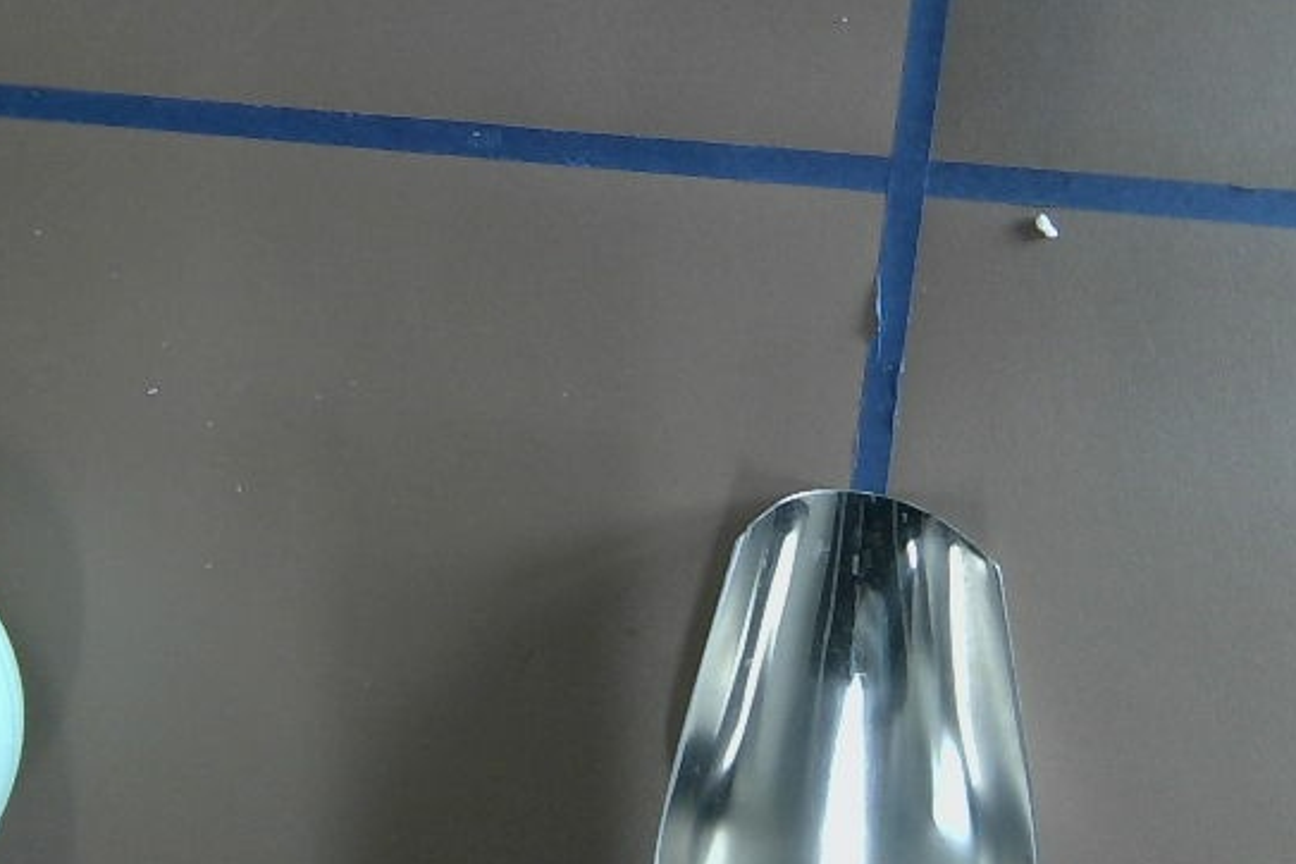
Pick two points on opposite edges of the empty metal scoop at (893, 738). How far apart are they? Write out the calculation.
Real size ≈ 9.3 cm
Edge pixels: (679, 738), (1022, 738)
Apparent size = 1022 - 679 = 343 px
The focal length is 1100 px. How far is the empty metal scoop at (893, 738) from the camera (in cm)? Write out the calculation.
Distance = focal length × real size / apparent size = 1100 × 9.3 / 343 = 29.8 cm
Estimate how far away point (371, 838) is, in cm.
33.6
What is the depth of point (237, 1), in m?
0.33
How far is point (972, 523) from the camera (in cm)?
31.2
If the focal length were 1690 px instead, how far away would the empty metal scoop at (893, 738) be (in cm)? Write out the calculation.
Distance = focal length × real size / apparent size = 1690 × 9.3 / 343 = 45.8 cm
